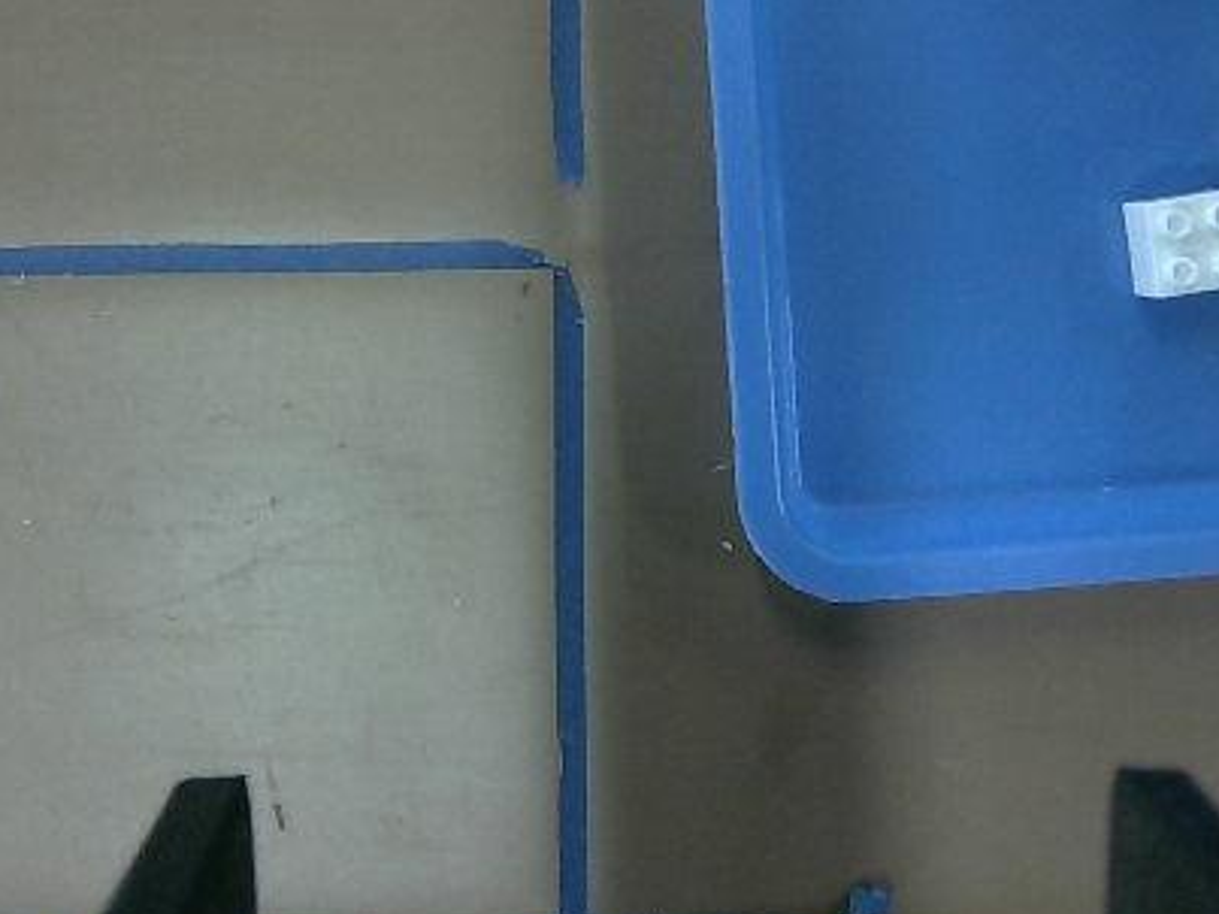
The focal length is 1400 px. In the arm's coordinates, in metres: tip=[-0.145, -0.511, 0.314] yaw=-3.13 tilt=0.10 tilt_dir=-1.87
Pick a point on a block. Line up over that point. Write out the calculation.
Block: at (1187, 240)
Going straight down, the gripper lands at: (596, 431)
Gap right in the picture ≈ 0.194 m
Gap up in the picture ≈ 0.062 m
Picture right, in the arm's axes = (cos(yaw), sin(yaw)) = (cos(-3.13), sin(-3.13)) = (-1.000, -0.012)
Picture up, in the arm's axes = (-sin(yaw), cos(yaw)) = (0.012, -1.000)
Move = gap right × picture right + gap up × picture up = 0.194 × (-1.000, -0.012) + 0.062 × (0.012, -1.000) = (-0.193, -0.064) m
Target = tip + move = (-0.145, -0.511) + (-0.193, -0.064) = (-0.338, -0.575) m
Length of the move = √((-0.193)² + (-0.064)²) = 0.203 m
Lined up to begin with (within 0.02 m)? 0.203 ≥ 0.02, so no
